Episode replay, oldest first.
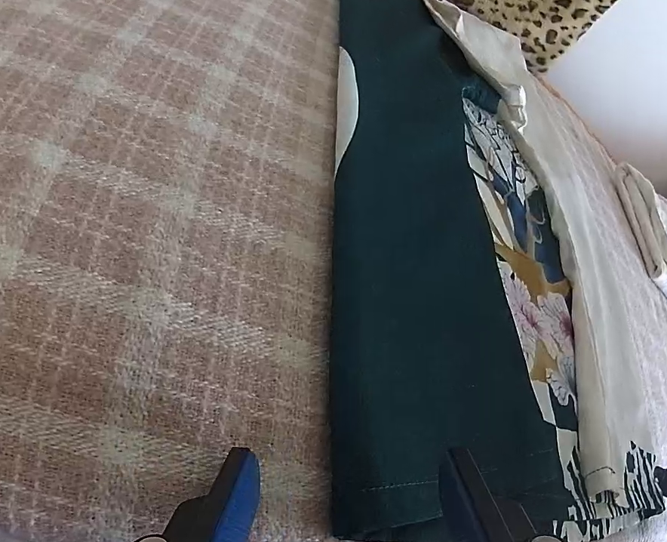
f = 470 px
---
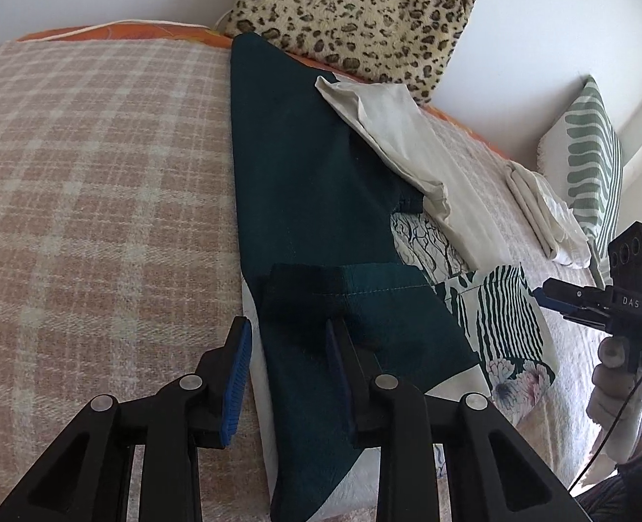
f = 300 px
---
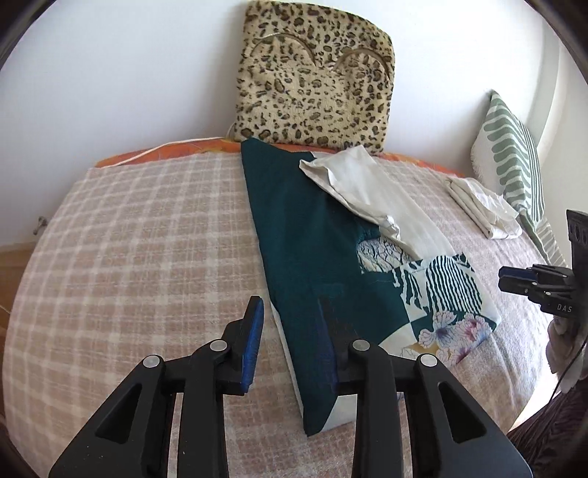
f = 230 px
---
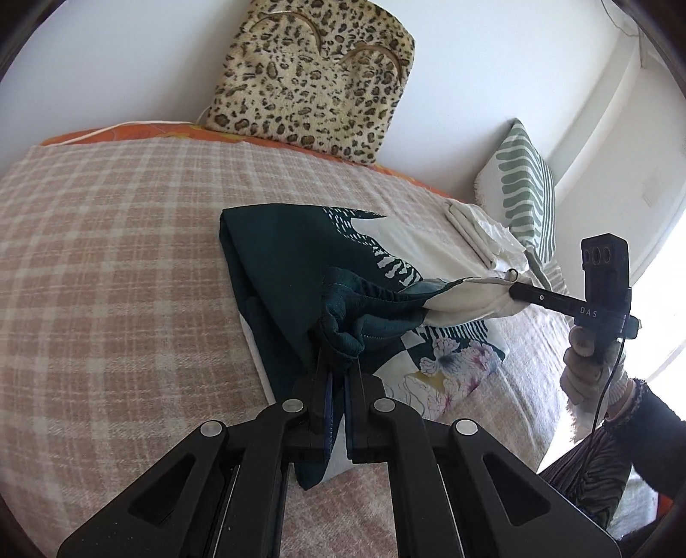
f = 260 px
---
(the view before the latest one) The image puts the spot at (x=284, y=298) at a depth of 0.19 m.
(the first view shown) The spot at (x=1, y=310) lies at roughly 0.10 m from the camera.
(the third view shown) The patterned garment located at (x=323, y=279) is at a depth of 0.20 m.
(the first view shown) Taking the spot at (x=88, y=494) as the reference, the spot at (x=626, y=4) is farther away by 0.46 m.
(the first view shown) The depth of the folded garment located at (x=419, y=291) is 0.18 m.
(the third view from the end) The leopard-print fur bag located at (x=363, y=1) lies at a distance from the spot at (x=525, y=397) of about 0.50 m.
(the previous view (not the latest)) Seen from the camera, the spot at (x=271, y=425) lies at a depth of 0.12 m.
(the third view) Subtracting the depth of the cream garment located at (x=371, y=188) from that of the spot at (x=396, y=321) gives -0.18 m.
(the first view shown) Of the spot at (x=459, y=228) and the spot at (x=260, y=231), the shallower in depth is the spot at (x=260, y=231).
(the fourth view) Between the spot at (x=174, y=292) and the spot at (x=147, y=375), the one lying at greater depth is the spot at (x=174, y=292).
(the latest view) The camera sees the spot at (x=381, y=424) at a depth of 0.07 m.
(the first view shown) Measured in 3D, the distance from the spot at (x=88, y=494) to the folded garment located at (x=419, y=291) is 0.13 m.
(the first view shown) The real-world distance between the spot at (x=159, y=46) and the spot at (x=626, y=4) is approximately 0.75 m.
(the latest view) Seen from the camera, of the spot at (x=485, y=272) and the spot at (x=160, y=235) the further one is the spot at (x=485, y=272).
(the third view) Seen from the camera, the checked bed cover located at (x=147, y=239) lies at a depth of 0.22 m.
